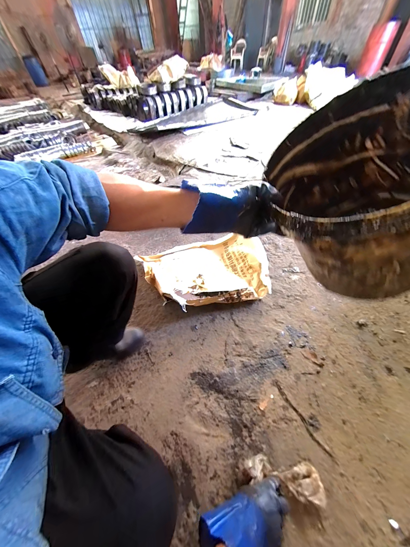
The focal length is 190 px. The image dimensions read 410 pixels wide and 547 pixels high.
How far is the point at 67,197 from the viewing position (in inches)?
10.32

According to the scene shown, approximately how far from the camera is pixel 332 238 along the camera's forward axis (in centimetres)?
28.2

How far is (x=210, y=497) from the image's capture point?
48.7cm

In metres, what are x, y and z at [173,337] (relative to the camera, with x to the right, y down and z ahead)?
(-0.127, 0.257, 0.762)

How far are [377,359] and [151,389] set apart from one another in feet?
2.650

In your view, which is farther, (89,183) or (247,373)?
(247,373)

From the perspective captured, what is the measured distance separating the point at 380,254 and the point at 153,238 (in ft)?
3.658

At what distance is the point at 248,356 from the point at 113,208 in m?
0.647

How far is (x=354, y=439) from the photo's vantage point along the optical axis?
0.548 m

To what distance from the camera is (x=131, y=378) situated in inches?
26.69

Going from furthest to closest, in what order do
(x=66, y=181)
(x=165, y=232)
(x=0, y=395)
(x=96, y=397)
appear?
(x=165, y=232) → (x=96, y=397) → (x=66, y=181) → (x=0, y=395)

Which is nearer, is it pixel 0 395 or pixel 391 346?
pixel 0 395

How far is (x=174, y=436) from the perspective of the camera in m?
0.568

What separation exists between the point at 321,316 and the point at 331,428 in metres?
0.373

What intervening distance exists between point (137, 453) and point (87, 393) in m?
0.450

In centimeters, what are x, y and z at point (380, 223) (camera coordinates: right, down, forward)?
(21.6, -6.1, 23.3)

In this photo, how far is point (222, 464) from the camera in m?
0.524

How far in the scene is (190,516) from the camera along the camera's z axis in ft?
1.544

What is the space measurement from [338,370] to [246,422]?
0.369 metres

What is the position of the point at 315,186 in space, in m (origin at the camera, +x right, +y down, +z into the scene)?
(0.300, -0.235, 0.512)

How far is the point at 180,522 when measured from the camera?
0.468m

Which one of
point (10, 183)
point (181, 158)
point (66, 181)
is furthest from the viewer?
point (181, 158)
